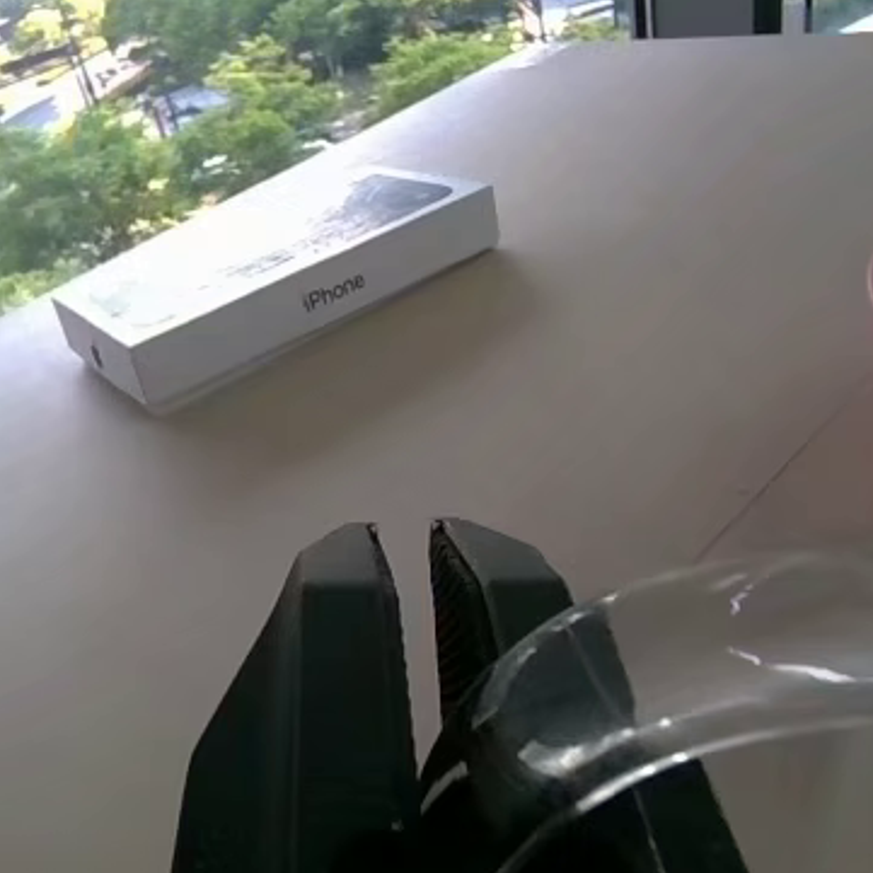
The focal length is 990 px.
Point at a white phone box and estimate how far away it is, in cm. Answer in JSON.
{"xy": [279, 281], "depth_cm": 37.2}
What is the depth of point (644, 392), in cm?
29.8
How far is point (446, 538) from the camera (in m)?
0.09
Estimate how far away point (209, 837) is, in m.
0.06
